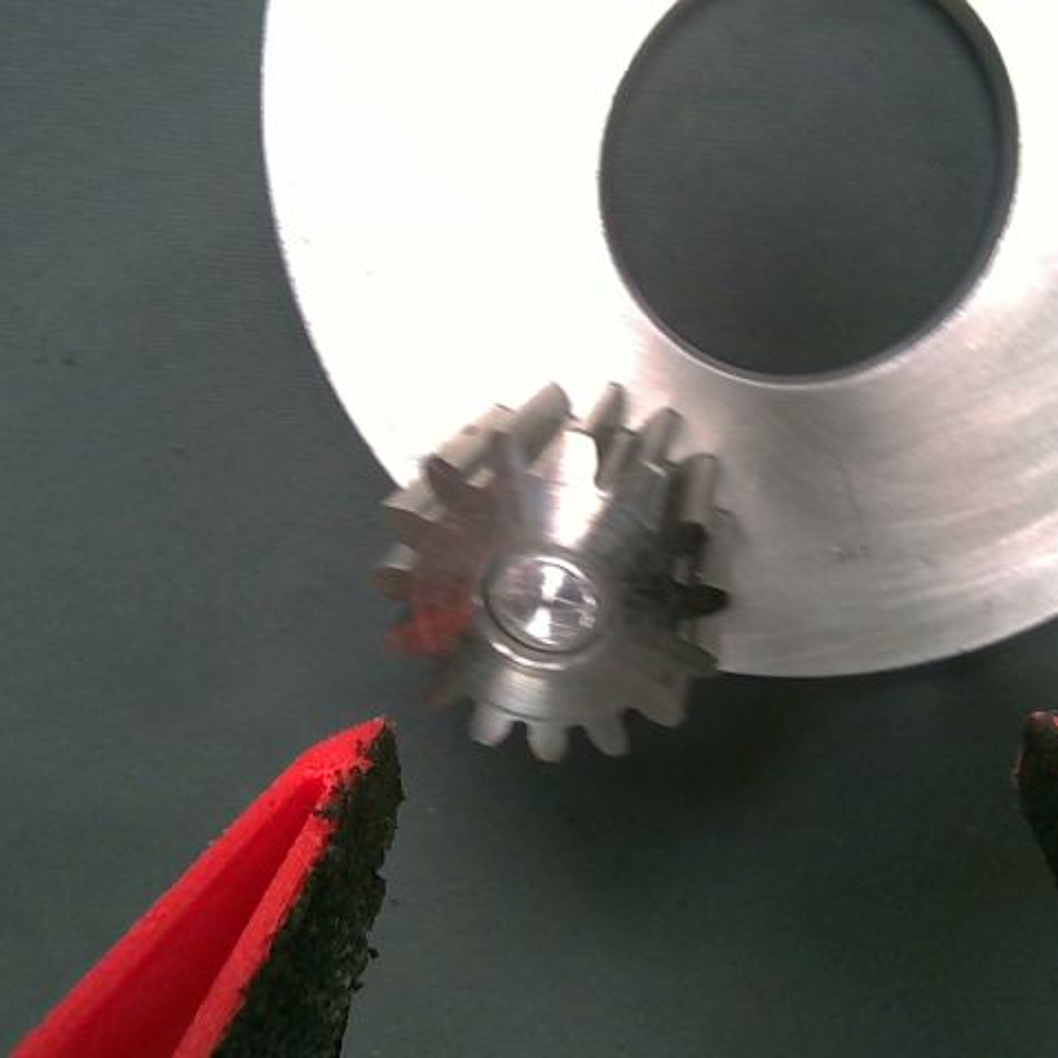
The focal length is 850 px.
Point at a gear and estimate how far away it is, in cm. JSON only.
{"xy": [545, 563], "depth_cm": 9.5}
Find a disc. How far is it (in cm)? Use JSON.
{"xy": [935, 497], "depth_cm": 11.5}
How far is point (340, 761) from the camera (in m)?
0.09
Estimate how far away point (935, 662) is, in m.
0.13
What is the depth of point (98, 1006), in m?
0.06
